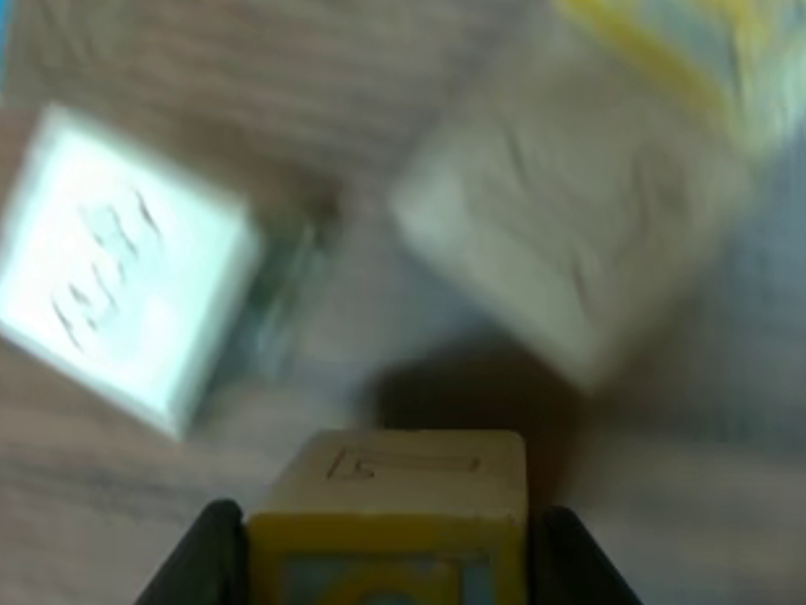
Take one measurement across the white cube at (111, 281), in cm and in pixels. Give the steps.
True span ≈ 3.1 cm
Opposite edges: (65, 374), (172, 160)
Apparent span = √((172 − 65)² + (374 − 160)²) = 239 px
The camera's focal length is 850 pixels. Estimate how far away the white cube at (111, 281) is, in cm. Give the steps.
Distance = focal length × true span ÷ apparent span = 850 × 3.1 ÷ 239 = 11.0 cm
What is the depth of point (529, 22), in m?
0.123
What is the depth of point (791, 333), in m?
0.117
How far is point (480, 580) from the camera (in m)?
0.078
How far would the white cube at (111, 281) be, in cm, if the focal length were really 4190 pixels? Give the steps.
Distance = focal length × true span ÷ apparent span = 4190 × 3.1 ÷ 239 = 54.3 cm
